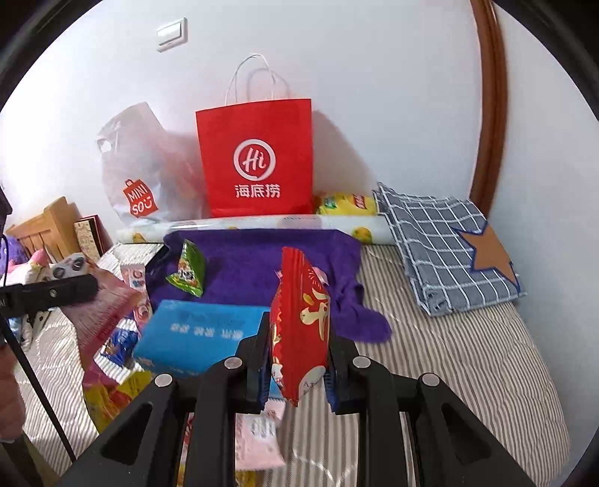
Of the red packet near column 301, row 318 and the bedcover near column 449, row 367, the more remote from the camera is the bedcover.
The folded cloth near column 442, row 255 appears at a camera distance of 33.8 centimeters.
Along the camera's viewing axis, the surface at column 144, row 199 is 42.6 centimeters out.
Of the two, the box near column 198, row 333 and the towel near column 254, row 258, the one nearest the camera is the box.
The camera is separated from the paper bag near column 254, row 157 by 40.3 centimeters.
The surface at column 344, row 274 has a depth from the camera of 30.4 centimeters.
Comparing the surface at column 429, row 235 and the surface at column 376, row 316, the more distant object is the surface at column 429, row 235.
